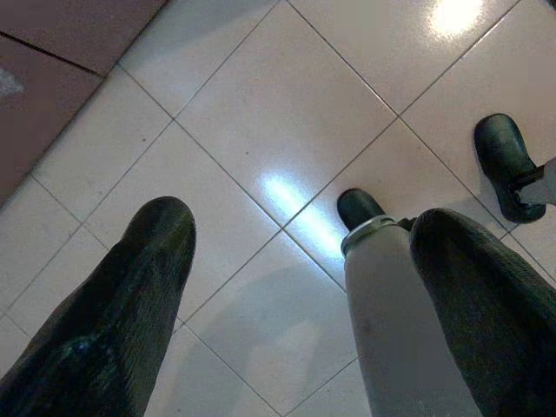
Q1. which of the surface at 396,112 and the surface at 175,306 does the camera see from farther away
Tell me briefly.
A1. The surface at 396,112 is further.

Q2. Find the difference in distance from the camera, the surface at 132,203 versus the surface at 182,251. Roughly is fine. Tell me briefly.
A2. Looks like 602 mm.

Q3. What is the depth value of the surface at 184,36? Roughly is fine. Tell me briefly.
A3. 623 mm or so.

